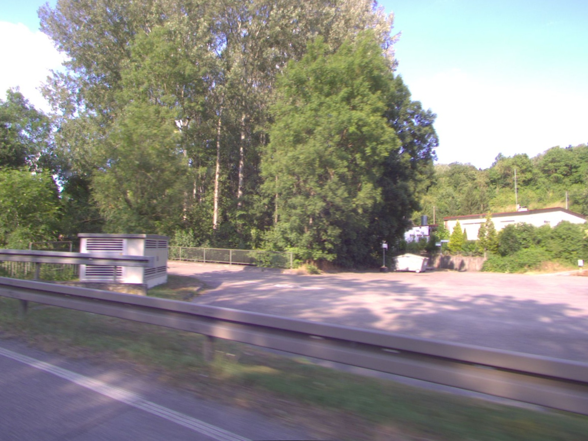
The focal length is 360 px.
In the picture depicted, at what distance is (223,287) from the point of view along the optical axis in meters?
14.6

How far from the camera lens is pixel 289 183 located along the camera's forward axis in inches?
809

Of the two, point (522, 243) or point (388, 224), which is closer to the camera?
point (388, 224)

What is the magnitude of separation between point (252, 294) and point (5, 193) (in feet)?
40.8

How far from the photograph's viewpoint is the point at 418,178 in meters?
28.2

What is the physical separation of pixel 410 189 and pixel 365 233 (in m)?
4.65

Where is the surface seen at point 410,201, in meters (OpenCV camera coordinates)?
(9.09, -1.40, 28.20)

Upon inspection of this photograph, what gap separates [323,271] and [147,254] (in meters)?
14.3

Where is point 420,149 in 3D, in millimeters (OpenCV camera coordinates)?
(10096, -5458, 28917)

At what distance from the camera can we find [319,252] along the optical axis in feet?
72.4

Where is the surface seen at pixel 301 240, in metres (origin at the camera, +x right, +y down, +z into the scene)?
(0.54, 1.31, 24.56)

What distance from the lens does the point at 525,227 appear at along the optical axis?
41.5 m

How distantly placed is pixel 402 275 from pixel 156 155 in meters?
16.7

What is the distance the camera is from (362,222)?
78.6 feet

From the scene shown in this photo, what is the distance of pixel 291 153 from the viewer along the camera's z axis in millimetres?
19890

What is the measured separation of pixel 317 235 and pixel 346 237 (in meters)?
2.40

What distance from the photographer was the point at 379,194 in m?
23.7

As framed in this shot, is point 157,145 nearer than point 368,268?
Yes

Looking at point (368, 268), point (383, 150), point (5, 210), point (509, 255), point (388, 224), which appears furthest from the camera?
point (509, 255)

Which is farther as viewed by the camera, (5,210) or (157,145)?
(5,210)

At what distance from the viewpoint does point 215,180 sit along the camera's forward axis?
37.6 m

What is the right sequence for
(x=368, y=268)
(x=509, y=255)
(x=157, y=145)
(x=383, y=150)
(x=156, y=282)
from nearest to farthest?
(x=156, y=282) → (x=157, y=145) → (x=383, y=150) → (x=368, y=268) → (x=509, y=255)

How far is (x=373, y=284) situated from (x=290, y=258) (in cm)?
633
